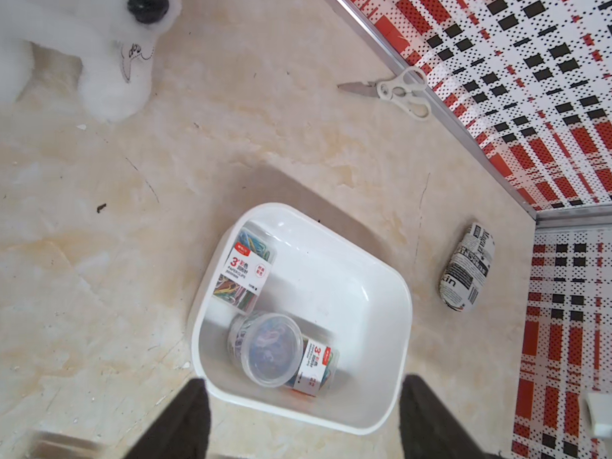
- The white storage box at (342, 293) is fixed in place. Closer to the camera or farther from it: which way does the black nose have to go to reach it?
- farther
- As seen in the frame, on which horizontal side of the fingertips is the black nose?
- left
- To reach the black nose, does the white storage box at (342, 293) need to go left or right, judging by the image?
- left
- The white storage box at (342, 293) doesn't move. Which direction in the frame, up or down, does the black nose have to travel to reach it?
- down
